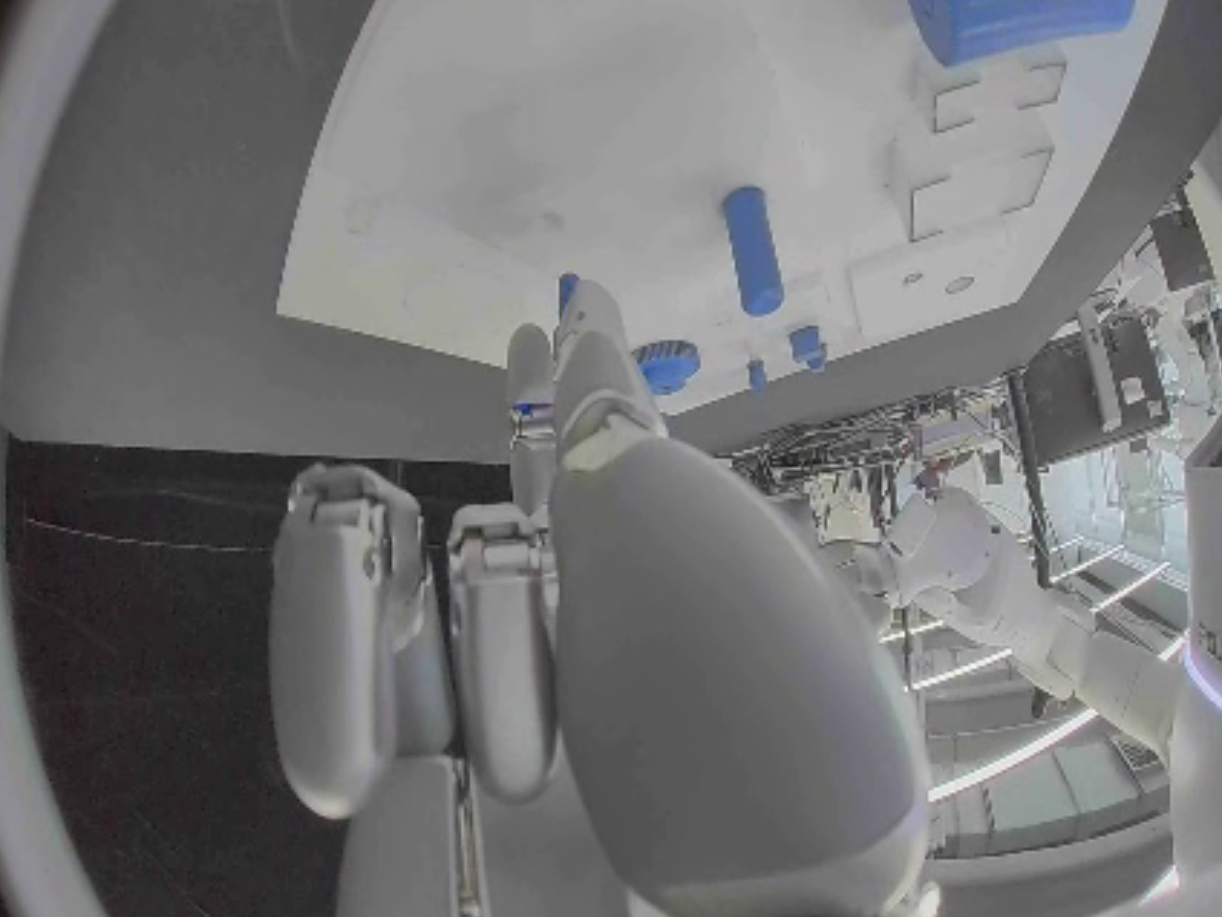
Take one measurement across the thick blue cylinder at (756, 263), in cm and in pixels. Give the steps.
Physical size ≈ 4.3 cm
Endpoints: (741, 188), (766, 312)
Size in pixels = √((766 − 741)² + (312 − 188)²) = 126 px
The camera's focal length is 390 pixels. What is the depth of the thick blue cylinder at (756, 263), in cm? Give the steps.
Distance = focal length × physical size ÷ size in pixels = 390 × 4.3 ÷ 126 = 13.3 cm
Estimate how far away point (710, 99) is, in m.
0.103
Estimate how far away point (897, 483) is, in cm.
118.2
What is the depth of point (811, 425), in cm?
73.0
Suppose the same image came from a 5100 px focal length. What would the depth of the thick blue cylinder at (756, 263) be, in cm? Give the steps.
Distance = focal length × physical size ÷ size in pixels = 5100 × 4.3 ÷ 126 = 174.0 cm
